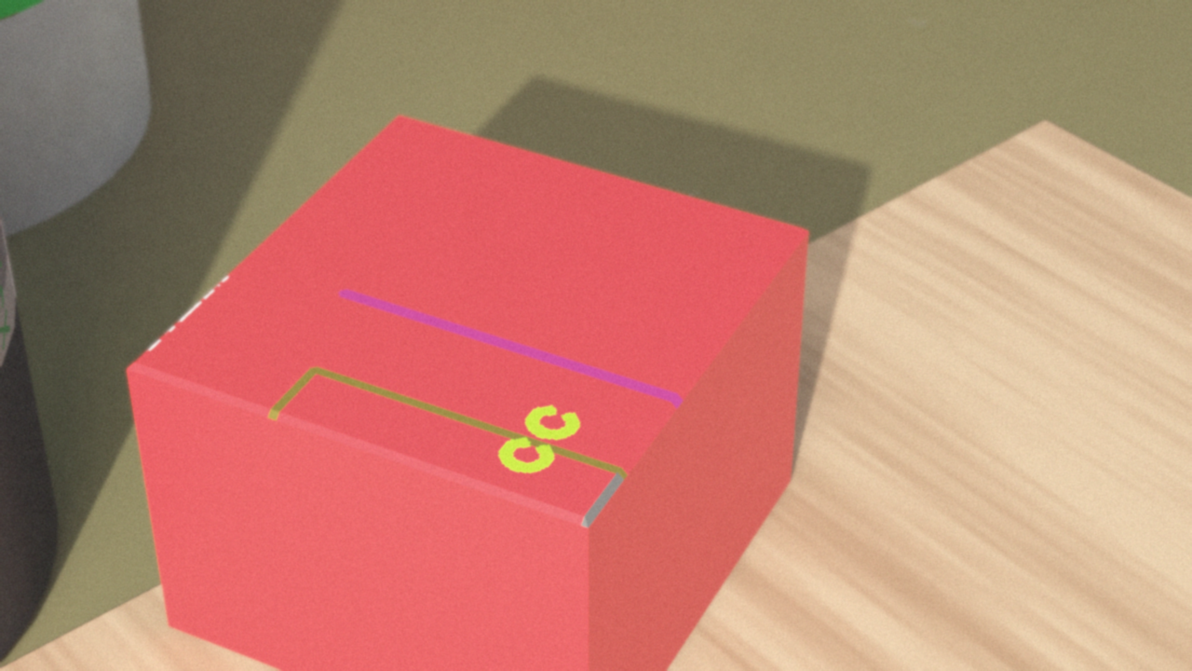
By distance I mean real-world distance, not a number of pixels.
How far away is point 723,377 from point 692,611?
36 mm

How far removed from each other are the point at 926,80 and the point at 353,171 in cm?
15.0

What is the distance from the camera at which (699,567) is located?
303 millimetres

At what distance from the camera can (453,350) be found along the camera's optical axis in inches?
11.13

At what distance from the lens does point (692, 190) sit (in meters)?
0.40

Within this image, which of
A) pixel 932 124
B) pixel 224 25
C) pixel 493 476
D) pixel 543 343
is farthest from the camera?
pixel 224 25

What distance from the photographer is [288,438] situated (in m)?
0.27

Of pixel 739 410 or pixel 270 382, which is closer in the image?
pixel 270 382

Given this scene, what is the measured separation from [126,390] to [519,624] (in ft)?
0.35

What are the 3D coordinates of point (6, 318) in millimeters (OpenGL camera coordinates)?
(-77, 2, -294)

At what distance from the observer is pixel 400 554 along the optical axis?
0.28 metres

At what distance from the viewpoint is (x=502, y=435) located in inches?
10.62

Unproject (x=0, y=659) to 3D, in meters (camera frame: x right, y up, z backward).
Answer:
(-0.081, -0.044, -0.305)

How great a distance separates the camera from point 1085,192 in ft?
1.29

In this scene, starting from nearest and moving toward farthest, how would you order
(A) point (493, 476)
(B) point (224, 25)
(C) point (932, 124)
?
(A) point (493, 476)
(C) point (932, 124)
(B) point (224, 25)

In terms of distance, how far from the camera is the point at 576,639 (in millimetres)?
270

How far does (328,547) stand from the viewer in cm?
28.2

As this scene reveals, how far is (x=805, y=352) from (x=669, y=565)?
0.08m

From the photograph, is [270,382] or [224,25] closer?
[270,382]

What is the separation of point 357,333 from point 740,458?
5.6cm

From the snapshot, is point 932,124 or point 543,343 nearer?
point 543,343

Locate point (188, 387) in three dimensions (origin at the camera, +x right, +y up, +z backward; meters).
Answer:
(-0.050, -0.006, -0.278)
